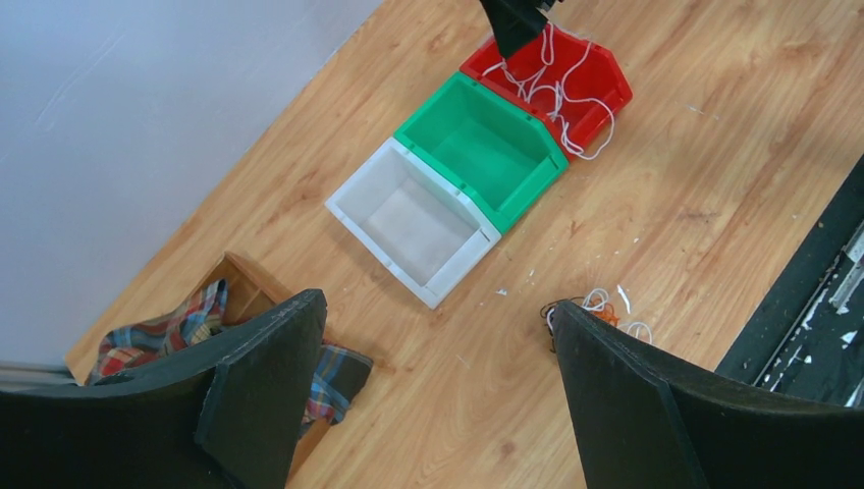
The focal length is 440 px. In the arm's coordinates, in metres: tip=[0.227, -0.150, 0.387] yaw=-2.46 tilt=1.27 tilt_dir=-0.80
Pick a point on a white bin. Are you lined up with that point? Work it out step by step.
White bin: pixel (418, 223)
Where the gripper would land if it went straight down: (534, 391)
Gap right in the picture ≈ -0.139 m
Gap up in the picture ≈ 0.213 m
Picture right, in the arm's axes = (cos(yaw), sin(yaw)) = (cos(-2.46), sin(-2.46)) = (-0.777, -0.630)
Picture up, in the arm's axes = (-sin(yaw), cos(yaw)) = (0.630, -0.777)
Move = gap right × picture right + gap up × picture up = -0.139 × (-0.777, -0.630) + 0.213 × (0.630, -0.777) = (0.242, -0.078) m
New position = tip + move = (0.227, -0.150) + (0.242, -0.078) = (0.469, -0.228) m
Length of the move = √(0.242² + (-0.078)²) = 0.254 m
Lined up (within 0.02 m)? 0.254 ≥ 0.02, so no
